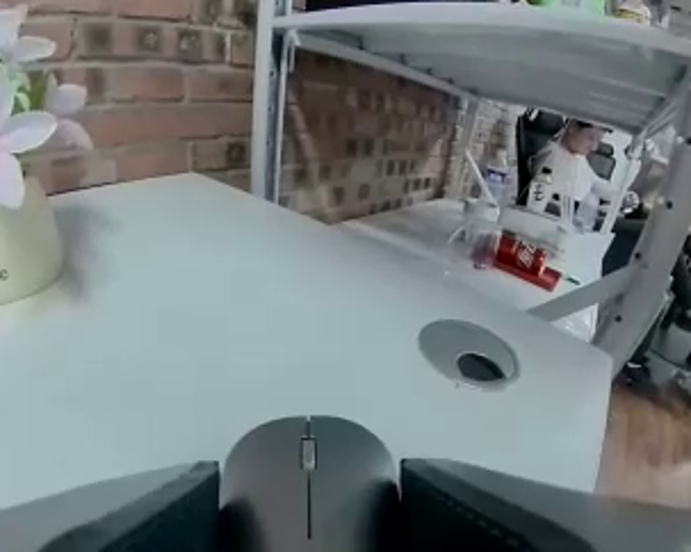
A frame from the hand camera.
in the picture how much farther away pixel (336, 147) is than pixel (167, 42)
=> 37.8 cm.
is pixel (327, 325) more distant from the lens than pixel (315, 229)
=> No.
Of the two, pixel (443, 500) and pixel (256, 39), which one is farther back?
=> Pixel (256, 39).
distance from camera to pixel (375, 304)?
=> 24.3 cm.
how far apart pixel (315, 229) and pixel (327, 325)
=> 16.7 cm.
